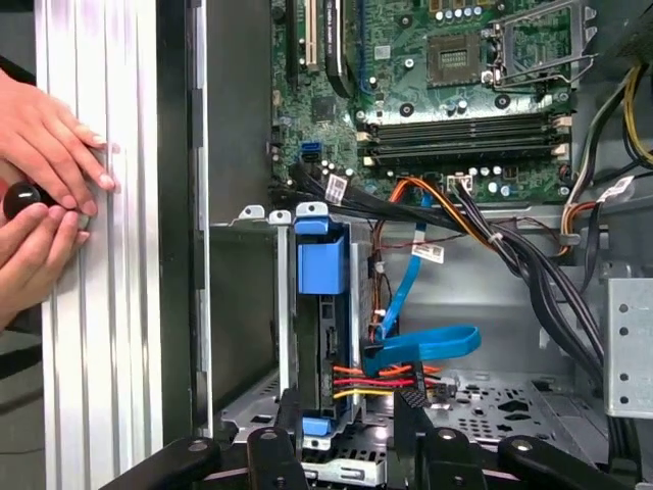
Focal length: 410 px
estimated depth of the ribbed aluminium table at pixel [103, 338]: 0.441 metres
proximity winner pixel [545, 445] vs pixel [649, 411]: pixel [545, 445]
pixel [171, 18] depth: 0.216 metres
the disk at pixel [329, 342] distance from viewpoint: 0.221 metres
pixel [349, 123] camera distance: 0.353 metres
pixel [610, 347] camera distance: 0.178 metres
